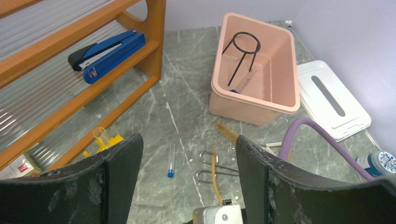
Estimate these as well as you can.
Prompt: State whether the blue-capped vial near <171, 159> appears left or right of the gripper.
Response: Left.

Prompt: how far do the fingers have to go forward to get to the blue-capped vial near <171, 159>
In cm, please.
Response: 14.2 cm.

